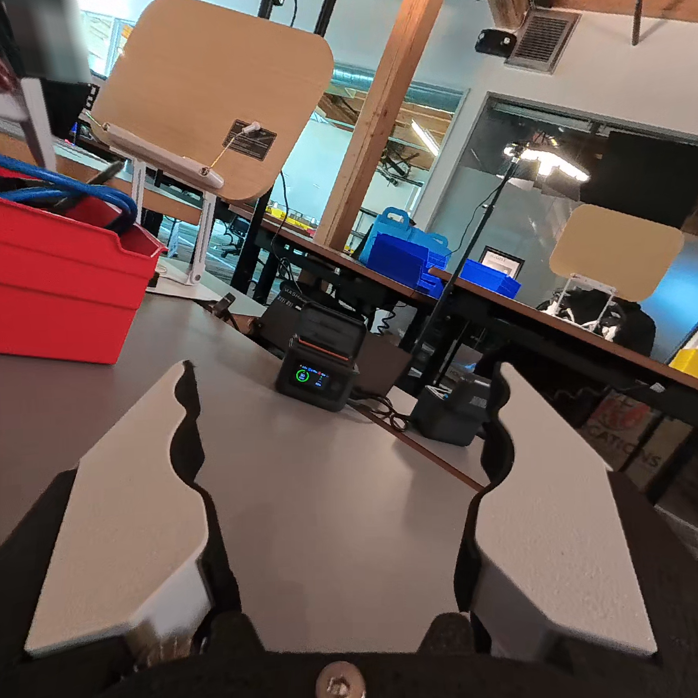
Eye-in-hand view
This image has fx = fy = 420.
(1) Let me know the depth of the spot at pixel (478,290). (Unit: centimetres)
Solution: 164.4 centimetres.
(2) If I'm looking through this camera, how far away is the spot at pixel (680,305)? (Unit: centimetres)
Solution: 319.6 centimetres.
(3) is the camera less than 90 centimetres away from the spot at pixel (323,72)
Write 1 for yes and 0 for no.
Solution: 1
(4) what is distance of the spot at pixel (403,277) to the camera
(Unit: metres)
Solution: 1.945 metres.
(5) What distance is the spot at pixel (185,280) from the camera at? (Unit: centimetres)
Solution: 68.4 centimetres.
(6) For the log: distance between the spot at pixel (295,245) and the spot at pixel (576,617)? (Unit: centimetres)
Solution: 243.2 centimetres.
